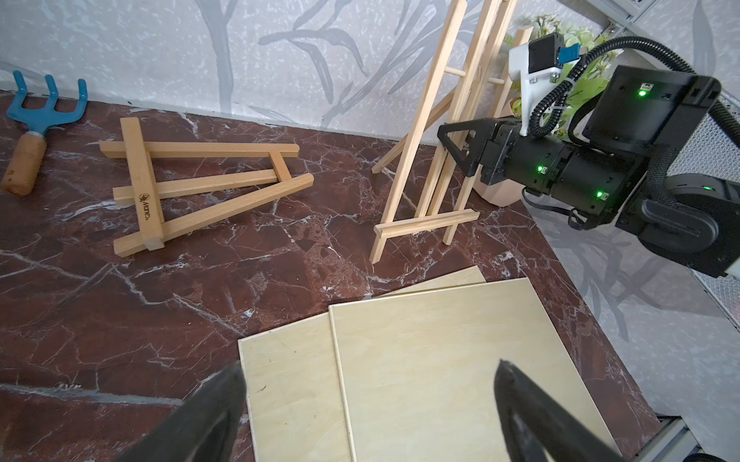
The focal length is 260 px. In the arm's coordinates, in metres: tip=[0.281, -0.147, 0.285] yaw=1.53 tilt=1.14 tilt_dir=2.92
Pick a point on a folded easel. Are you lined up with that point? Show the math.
Folded easel: pixel (140, 179)
Where the gripper would land if lowered straight down: (281, 415)
Offset right in the picture ≈ -0.223 m
Offset up in the picture ≈ 0.228 m
Picture right, in the arm's axes = (cos(yaw), sin(yaw)) = (cos(1.53), sin(1.53)) = (0.041, 0.999)
Picture up, in the arm's axes = (-sin(yaw), cos(yaw)) = (-0.999, 0.041)
Move = offset right * picture right + offset up * picture up = -0.223 * (0.041, 0.999) + 0.228 * (-0.999, 0.041) = (-0.237, -0.213) m
New position = tip + move = (0.281, -0.147) + (-0.237, -0.213) = (0.044, -0.360) m
Distance to move = sqrt((-0.237)^2 + (-0.213)^2) = 0.319 m
Lined up (within 0.02 m)? 0.319 >= 0.02, so no
